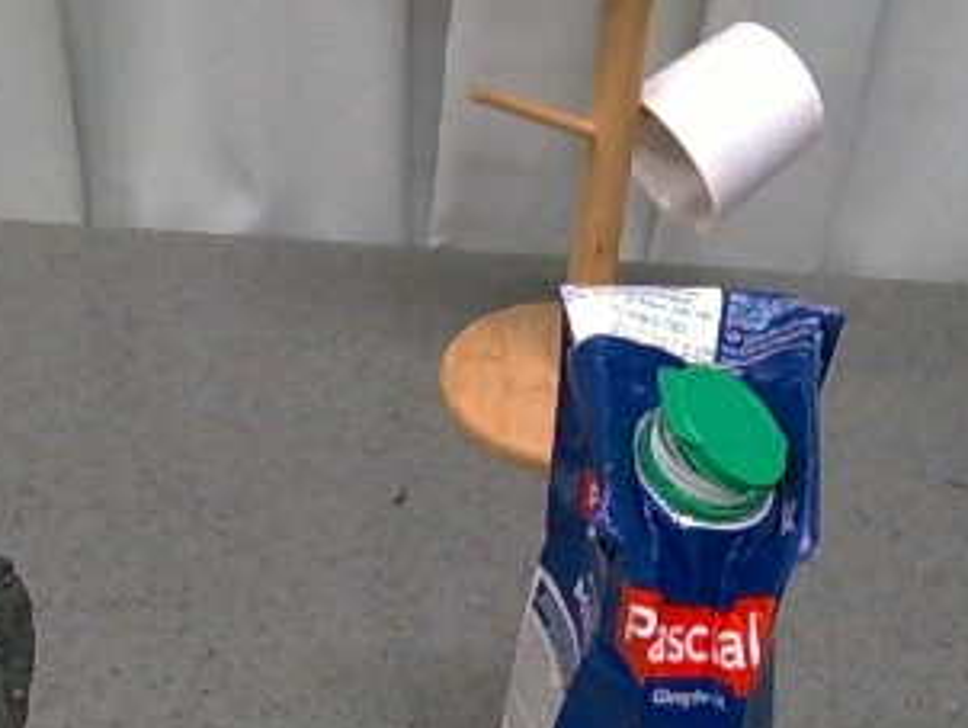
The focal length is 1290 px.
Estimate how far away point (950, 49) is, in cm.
66.2
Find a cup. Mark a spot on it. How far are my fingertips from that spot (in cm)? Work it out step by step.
Where the fingertips would meet: at (567, 609), depth: about 10.2 cm
Cup: at (735, 107), depth: about 52.6 cm
Ahead = object depth - fingertip depth = 52.6 - 10.2 = 42.4 cm
Right of the fingertips: about 11.2 cm
Down from the fingertips: about -12.9 cm
Total distance = sqrt(ahead^2 + right^2 + down^2) = sqrt(42.4^2 + 11.2^2 + (-12.9)^2) = 45.7 cm
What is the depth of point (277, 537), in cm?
52.0
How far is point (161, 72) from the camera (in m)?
0.691
